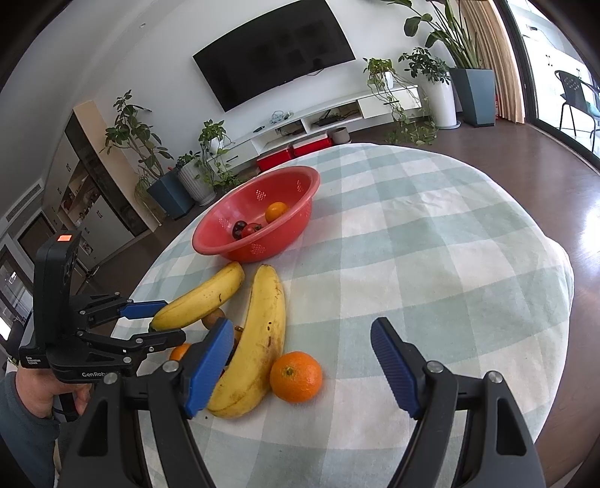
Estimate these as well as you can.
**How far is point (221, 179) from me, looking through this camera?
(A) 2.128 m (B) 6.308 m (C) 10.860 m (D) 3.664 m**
(A) 2.128 m

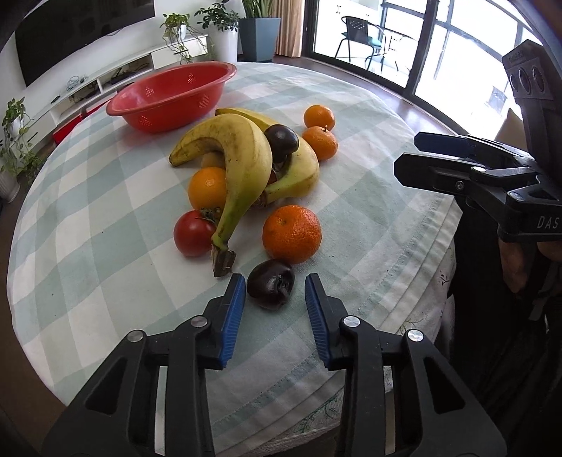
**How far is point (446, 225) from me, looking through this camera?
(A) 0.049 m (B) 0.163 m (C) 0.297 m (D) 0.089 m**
(B) 0.163 m

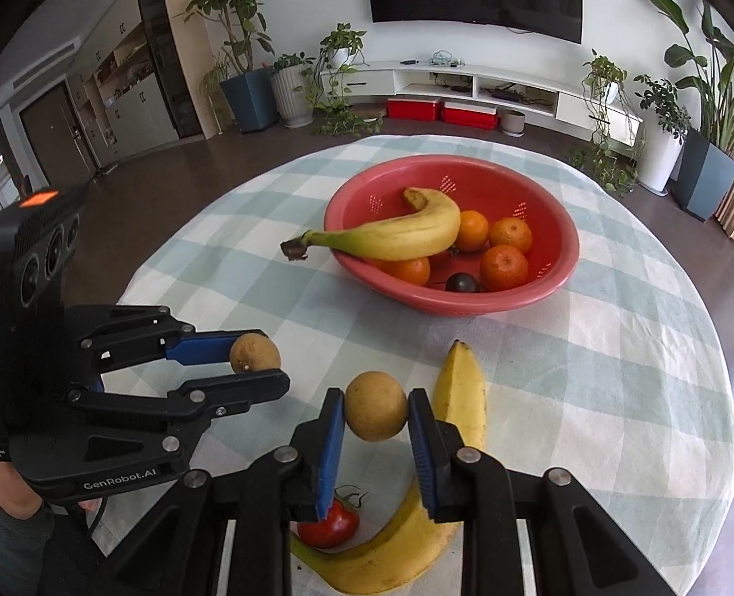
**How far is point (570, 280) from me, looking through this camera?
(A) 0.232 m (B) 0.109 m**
(A) 0.232 m

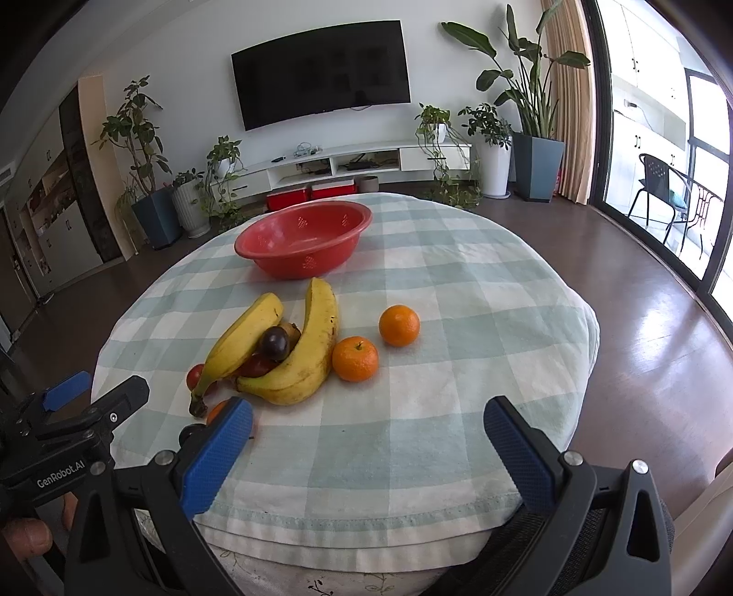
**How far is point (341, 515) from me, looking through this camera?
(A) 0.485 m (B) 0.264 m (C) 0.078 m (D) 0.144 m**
(D) 0.144 m

